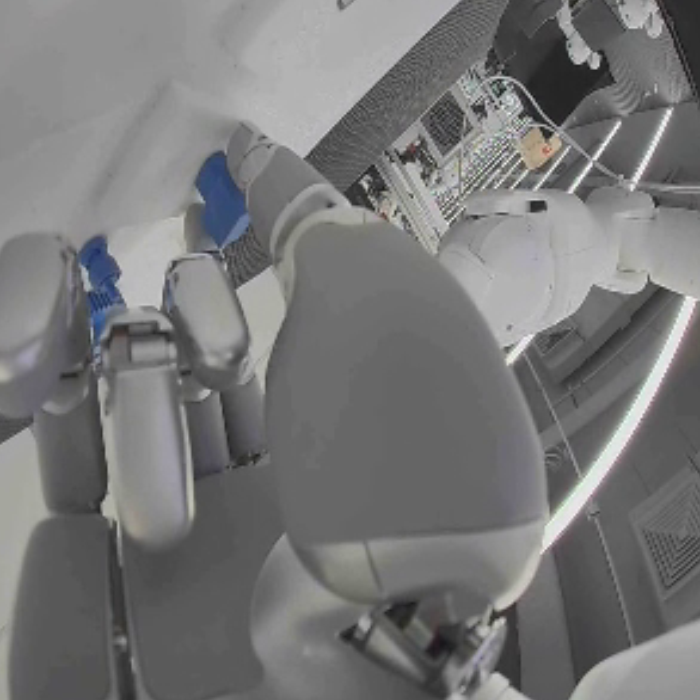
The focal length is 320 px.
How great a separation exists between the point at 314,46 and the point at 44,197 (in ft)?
0.36

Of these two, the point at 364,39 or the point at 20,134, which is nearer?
the point at 20,134

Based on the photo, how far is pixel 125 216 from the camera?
0.11 meters

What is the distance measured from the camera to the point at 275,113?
13.1 centimetres

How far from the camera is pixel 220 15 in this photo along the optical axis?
63 mm

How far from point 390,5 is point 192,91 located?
0.10 meters

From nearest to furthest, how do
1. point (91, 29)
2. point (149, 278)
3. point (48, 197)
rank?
point (91, 29), point (48, 197), point (149, 278)

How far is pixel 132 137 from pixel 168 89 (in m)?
0.02

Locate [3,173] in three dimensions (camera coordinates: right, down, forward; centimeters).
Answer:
(-8.5, -3.1, 4.4)

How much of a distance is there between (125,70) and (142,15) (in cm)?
1.4

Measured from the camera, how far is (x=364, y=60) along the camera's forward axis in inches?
5.84

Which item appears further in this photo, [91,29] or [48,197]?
[48,197]

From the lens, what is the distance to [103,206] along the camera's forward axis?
90mm

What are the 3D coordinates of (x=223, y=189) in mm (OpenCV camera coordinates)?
(-49, -50, 114)

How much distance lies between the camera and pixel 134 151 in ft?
0.27

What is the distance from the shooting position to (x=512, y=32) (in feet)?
4.73

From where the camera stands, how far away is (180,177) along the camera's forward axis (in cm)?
11.7

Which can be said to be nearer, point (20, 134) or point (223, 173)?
point (20, 134)

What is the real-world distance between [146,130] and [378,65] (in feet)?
0.50

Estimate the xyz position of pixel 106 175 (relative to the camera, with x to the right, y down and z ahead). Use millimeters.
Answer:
(-79, -44, 79)

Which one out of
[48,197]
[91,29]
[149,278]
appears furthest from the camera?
[149,278]

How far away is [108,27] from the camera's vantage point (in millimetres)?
42
